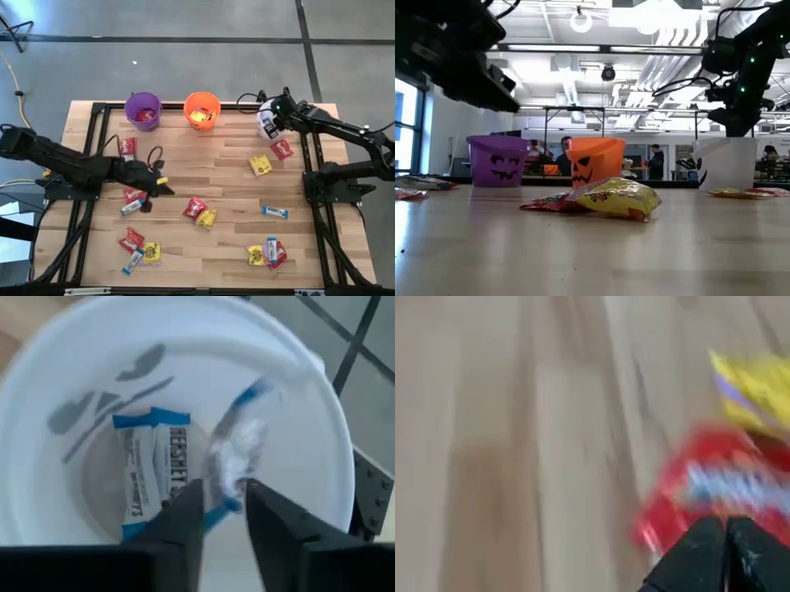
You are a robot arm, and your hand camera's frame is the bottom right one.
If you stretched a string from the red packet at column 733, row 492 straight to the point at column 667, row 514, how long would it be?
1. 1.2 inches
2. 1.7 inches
1

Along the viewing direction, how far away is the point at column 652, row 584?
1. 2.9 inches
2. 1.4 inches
1

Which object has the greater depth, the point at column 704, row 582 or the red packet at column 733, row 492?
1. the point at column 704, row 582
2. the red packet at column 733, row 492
2

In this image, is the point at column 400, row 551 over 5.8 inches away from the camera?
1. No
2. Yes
2

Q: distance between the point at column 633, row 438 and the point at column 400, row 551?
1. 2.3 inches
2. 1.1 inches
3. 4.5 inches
3

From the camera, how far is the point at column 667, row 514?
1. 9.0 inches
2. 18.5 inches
1

